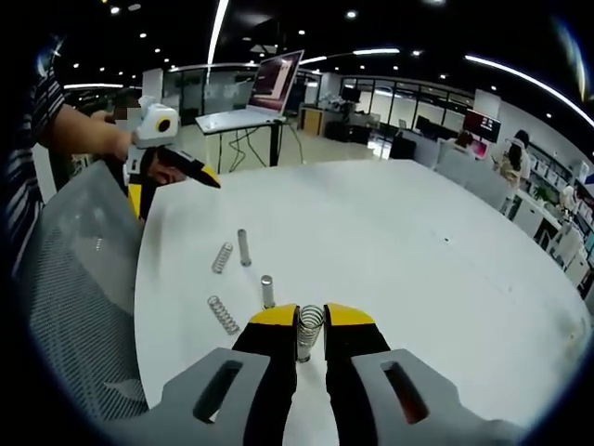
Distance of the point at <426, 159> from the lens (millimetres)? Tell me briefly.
About 3532 mm.
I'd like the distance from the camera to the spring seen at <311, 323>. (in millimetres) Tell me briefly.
Approximately 114 mm.
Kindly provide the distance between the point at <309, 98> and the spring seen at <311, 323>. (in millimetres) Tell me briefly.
Approximately 6163 mm.
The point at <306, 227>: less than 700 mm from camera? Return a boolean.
true
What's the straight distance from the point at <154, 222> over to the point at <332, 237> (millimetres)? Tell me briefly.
roughly 367 mm
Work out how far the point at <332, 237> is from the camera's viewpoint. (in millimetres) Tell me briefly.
349 mm or so.
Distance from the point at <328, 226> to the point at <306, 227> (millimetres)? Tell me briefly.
42 mm
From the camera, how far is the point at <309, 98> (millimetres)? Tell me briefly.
Approximately 5031 mm.
